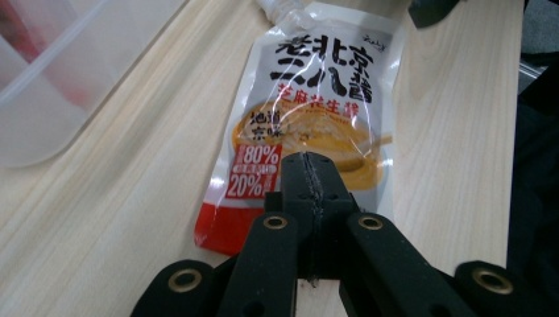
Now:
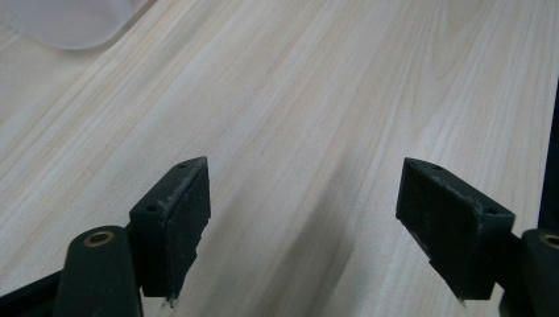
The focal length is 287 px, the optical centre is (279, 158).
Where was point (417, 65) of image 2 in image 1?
[382, 142]
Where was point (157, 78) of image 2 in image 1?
[117, 184]
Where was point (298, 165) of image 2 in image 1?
hidden
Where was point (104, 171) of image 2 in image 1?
[62, 301]
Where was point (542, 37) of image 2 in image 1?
[497, 100]
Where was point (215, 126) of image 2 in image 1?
[181, 234]
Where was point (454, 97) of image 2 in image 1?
[419, 173]
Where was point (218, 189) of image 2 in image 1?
hidden
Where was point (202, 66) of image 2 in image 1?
[164, 166]
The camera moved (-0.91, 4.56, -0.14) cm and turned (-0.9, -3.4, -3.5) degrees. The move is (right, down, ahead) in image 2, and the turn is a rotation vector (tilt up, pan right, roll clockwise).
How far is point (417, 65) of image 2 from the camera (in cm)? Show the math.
Same point in image 1: (382, 142)
Lens distortion: small
With the camera's turn undone = (382, 142) rotated by (0.9, 3.4, 3.5) degrees = (403, 144)
Shift in y = 144 - 65 = 79 px
Pixels from centre = 144 - 158 = -14 px
Depth = (focal length * move down - pixels from centre * move ahead) / shift = (287 * 4.56 - (-14) * (-0.14)) / 79 = (1308.72 - 1.96) / 79 = 1306.76 / 79 = 16.5 cm
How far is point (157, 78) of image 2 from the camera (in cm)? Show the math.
Same point in image 1: (117, 184)
Lens distortion: small
With the camera's turn undone = (117, 184) rotated by (0.9, 3.4, 3.5) degrees = (138, 170)
Shift in y = 170 - 78 = 92 px
Pixels from centre = 170 - 158 = 12 px
Depth = (focal length * move down - pixels from centre * move ahead) / shift = (287 * 4.56 - 12 * (-0.14)) / 92 = (1308.72 - (-1.68)) / 92 = 1310.4 / 92 = 14.2 cm
